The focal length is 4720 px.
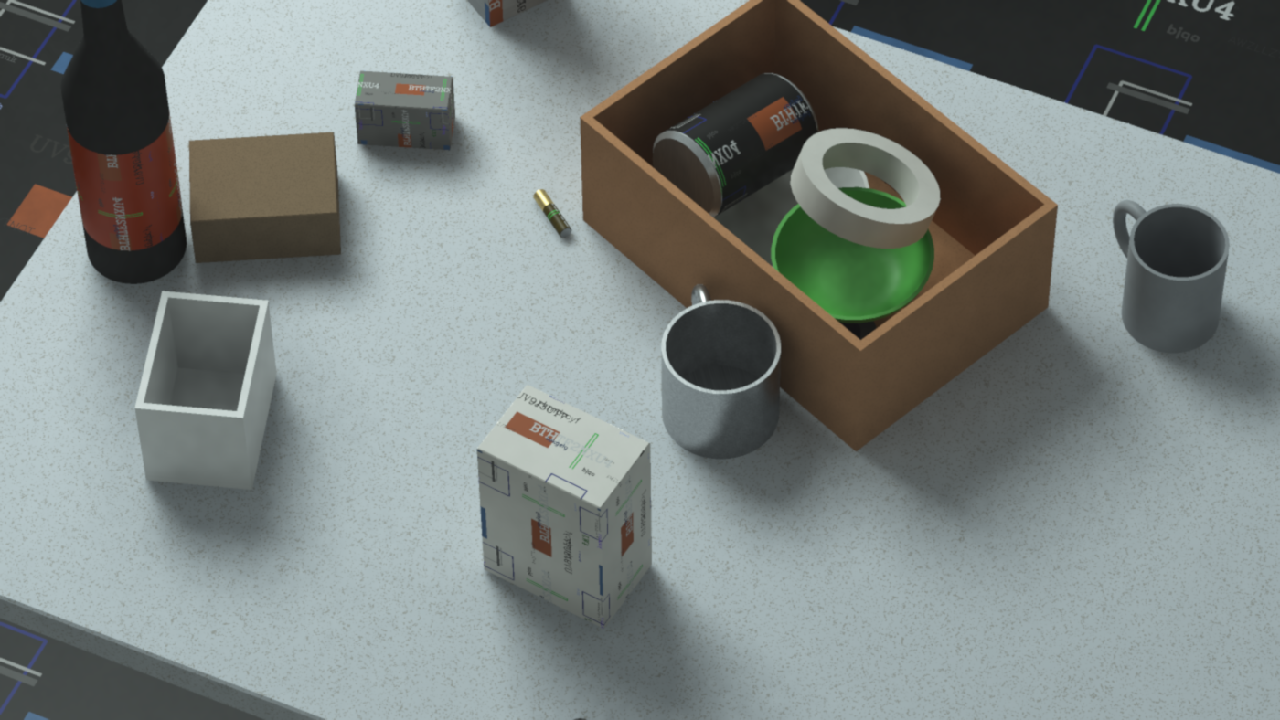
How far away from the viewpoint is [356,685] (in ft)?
10.940

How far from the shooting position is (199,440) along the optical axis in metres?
3.401

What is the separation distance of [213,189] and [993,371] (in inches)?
23.68

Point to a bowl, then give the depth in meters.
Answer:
[849,265], 3.508 meters

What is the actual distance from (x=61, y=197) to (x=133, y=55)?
4.579 ft

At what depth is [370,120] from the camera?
361.9 cm

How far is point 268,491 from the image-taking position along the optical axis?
3.440m

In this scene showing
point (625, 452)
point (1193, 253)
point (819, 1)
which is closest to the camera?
point (625, 452)

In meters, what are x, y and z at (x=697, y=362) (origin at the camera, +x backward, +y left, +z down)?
(-3.493, -0.042, 0.002)

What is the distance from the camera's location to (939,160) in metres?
3.528

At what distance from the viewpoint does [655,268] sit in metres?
3.545

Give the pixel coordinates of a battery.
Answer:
(552, 213)

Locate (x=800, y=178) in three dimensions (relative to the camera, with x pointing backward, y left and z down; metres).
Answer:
(-3.456, -0.118, -0.133)

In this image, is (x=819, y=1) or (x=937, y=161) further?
(x=819, y=1)

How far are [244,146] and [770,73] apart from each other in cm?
40.2

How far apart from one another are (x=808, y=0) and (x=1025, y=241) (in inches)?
59.94

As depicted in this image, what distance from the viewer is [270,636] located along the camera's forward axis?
3.361 meters

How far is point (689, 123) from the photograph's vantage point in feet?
11.496

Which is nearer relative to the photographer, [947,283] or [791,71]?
[947,283]
